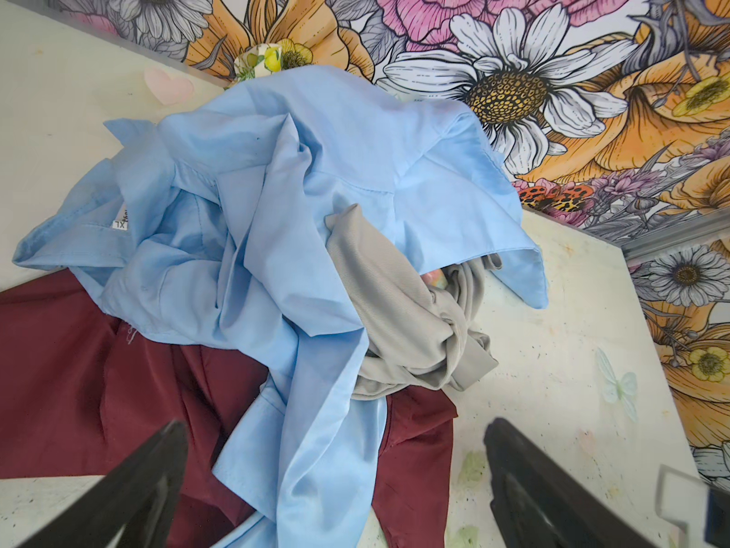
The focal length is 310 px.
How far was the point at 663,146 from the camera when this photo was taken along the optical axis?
515mm

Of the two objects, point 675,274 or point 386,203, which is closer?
point 386,203

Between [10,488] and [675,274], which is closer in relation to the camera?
[10,488]

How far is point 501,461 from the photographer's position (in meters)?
0.094

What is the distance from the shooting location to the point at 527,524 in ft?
0.283

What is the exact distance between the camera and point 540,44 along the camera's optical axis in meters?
0.375

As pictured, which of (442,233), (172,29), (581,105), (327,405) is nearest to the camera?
(327,405)

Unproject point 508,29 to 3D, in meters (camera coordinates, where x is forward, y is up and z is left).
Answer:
(0.360, 0.262, -0.163)

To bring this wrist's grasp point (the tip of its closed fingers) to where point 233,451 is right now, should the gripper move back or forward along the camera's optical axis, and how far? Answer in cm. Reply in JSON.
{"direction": "forward", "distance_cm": 9.9}

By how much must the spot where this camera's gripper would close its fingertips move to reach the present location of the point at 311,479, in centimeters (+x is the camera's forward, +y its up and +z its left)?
(10.9, -7.9, 2.7)

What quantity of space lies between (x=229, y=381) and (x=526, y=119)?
50.6cm

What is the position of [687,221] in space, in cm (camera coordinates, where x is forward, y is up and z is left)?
(69.3, 10.3, -66.4)

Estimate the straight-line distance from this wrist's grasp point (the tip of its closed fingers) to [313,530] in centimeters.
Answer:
14.1

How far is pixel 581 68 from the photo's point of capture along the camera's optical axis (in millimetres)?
403

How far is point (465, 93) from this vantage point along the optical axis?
1.406 feet

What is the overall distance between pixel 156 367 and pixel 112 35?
1.279 ft

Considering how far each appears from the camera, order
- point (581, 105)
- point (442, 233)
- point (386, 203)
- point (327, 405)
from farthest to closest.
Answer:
1. point (581, 105)
2. point (442, 233)
3. point (386, 203)
4. point (327, 405)

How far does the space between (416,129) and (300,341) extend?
0.221 meters

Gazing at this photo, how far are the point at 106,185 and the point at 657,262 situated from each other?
3.372ft

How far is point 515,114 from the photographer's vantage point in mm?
459

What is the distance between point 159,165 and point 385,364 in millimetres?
236

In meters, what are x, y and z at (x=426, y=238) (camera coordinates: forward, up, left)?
(0.302, 0.033, -0.058)

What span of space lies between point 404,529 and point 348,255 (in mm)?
248

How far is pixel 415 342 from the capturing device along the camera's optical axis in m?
0.273

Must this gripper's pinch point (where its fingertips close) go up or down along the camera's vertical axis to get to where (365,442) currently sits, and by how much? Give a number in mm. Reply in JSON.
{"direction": "down", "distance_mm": 80}

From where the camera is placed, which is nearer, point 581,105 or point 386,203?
point 386,203

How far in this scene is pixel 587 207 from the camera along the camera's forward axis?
655mm
